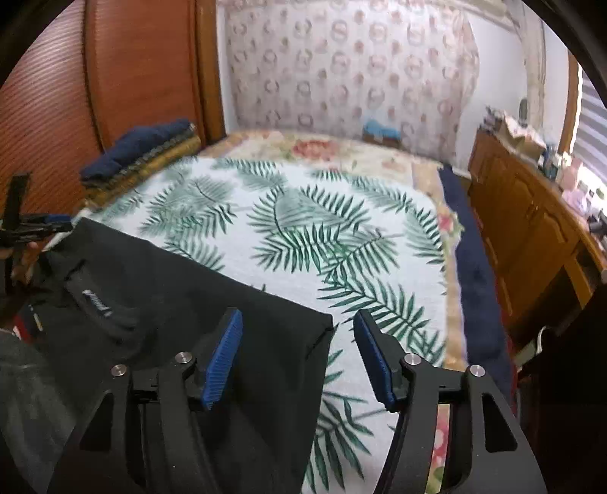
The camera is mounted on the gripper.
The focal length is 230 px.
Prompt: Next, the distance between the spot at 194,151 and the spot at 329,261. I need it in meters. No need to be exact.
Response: 0.49 m

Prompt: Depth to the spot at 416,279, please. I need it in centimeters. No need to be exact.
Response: 22 cm

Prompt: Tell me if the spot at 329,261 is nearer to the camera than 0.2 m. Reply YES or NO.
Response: NO

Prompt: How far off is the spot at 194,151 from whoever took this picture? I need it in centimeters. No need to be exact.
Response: 52 cm

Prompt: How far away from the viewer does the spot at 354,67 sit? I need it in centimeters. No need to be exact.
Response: 147 cm

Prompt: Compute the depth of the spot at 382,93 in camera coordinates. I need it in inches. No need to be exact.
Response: 61 in

